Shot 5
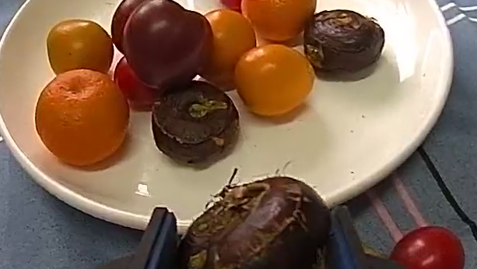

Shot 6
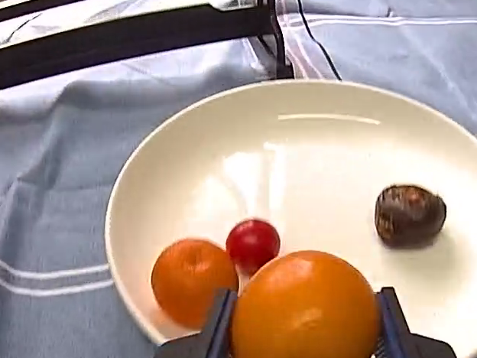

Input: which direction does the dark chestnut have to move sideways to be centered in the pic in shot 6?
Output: left
